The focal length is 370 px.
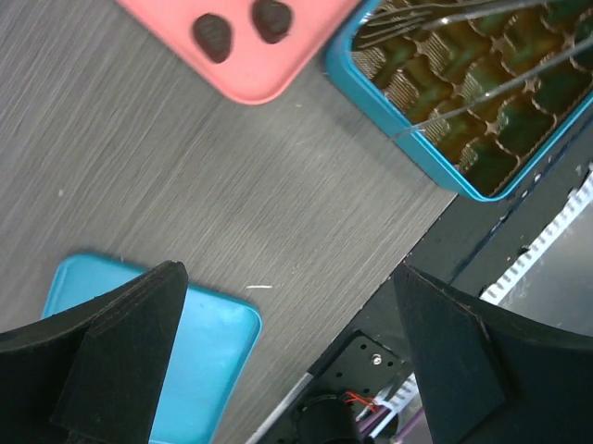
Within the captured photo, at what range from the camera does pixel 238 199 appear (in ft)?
1.05

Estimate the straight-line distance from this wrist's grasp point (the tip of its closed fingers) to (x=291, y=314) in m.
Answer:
0.22

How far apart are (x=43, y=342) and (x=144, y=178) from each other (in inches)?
10.10

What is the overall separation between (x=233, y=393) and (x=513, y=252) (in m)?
0.33

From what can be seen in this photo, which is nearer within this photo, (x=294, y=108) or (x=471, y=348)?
(x=471, y=348)

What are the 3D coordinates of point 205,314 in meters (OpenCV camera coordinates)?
(-0.087, 0.085, 0.344)

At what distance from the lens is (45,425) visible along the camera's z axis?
0.07 m

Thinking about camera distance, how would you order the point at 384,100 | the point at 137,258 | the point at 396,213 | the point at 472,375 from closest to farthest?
the point at 472,375 → the point at 384,100 → the point at 137,258 → the point at 396,213

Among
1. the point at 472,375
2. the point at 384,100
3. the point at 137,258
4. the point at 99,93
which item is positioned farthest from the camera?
the point at 137,258

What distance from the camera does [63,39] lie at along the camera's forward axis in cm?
26.6

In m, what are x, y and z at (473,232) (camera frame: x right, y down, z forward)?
(0.178, 0.009, 0.367)

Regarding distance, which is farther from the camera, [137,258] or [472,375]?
[137,258]

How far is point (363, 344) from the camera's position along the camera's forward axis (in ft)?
1.26

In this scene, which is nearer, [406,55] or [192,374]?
[406,55]

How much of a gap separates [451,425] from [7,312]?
0.37 meters

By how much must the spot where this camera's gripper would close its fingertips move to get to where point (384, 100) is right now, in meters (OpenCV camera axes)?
(0.066, -0.106, 0.109)

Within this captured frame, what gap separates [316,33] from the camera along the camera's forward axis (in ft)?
0.95

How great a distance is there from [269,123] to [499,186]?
0.653 ft

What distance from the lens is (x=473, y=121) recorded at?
296mm

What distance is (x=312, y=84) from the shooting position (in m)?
0.30

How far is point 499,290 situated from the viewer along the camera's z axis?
391 millimetres

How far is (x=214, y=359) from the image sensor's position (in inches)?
14.14

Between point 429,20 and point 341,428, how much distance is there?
36.2 centimetres

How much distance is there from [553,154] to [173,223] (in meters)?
0.37

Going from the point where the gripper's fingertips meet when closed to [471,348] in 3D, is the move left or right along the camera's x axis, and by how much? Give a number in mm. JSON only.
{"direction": "right", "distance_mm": 45}

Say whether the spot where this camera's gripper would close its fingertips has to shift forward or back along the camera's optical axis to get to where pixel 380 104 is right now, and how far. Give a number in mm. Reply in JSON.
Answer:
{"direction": "forward", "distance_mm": 115}

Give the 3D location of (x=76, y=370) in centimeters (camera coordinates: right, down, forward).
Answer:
(-4.6, 3.0, 7.4)
